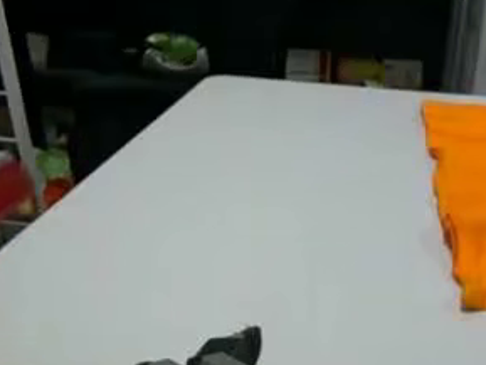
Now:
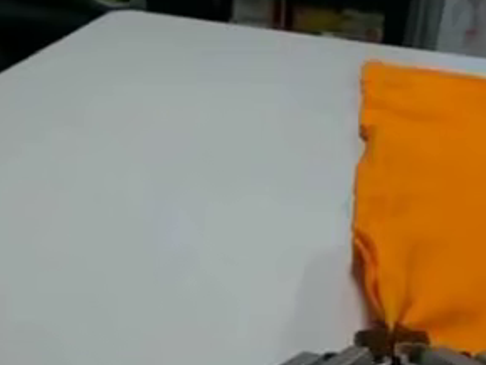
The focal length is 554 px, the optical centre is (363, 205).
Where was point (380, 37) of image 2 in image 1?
[420, 82]
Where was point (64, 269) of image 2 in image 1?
[232, 265]
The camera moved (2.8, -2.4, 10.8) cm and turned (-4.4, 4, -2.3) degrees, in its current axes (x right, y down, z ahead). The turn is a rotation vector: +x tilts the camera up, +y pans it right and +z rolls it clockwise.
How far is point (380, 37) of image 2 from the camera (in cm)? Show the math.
Same point in image 1: (420, 82)
Lens distortion: small
With the camera's turn undone = (420, 82) rotated by (4.4, -4, 2.3) degrees = (388, 39)
Disparity in x = 388 − 380 = 8 px, too small to triangulate
Estimated depth ≈ 193.1 cm
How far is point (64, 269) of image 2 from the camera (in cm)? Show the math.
Same point in image 1: (232, 265)
Lens distortion: small
With the camera's turn undone = (232, 265) rotated by (4.4, -4, 2.3) degrees = (190, 217)
Disparity in x = 190 − 64 = 126 px
Pixels from centre = 190 − 363 = -173 px
Depth = (focal length × move right − pixels from centre × move ahead) / disparity = (554 × 2.8 − (-173) × 10.8) / 126 = (1551.2 − (-1868.4)) / 126 = 3419.6 / 126 = 27.1 cm
